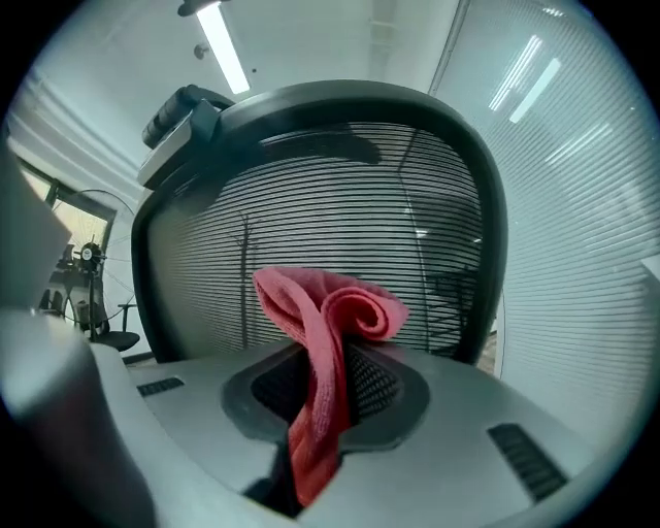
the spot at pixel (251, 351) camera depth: 7.5 centimeters.
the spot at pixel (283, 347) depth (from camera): 8.8 centimeters.
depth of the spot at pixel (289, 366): 7.7 centimeters.
